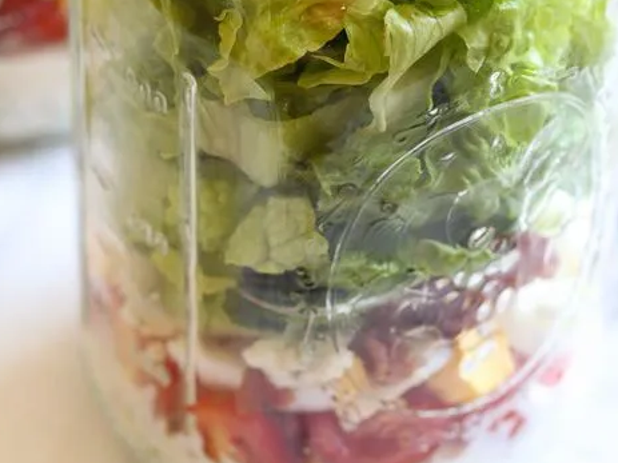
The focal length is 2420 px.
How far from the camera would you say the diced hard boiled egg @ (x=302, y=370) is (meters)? Around 0.441 m.
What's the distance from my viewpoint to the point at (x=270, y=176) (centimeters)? The point at (x=270, y=176) sits about 41.8 cm away.
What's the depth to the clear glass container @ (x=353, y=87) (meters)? Estimated at 0.405 m.
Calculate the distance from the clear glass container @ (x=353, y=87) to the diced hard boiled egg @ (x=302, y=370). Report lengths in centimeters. Around 6.4 cm, point to point.
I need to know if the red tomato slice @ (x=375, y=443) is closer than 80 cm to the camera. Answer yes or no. Yes.
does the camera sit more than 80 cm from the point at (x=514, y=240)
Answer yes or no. No.
